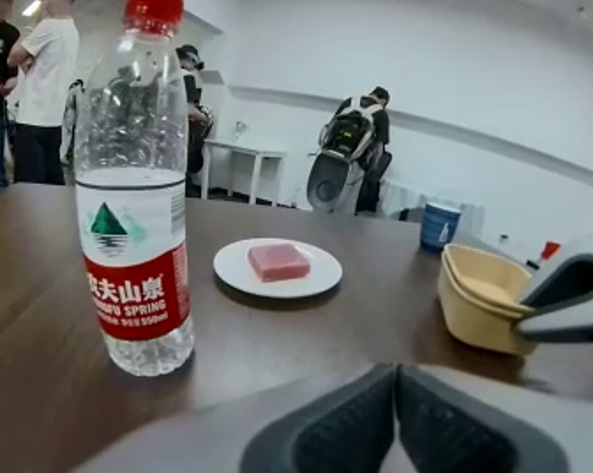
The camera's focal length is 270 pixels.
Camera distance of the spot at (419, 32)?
2.40 m
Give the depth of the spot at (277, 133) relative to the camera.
3.52 m
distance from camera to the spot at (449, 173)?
2.67 m
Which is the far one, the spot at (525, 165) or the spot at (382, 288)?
the spot at (525, 165)
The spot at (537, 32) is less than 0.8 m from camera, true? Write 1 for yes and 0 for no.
0
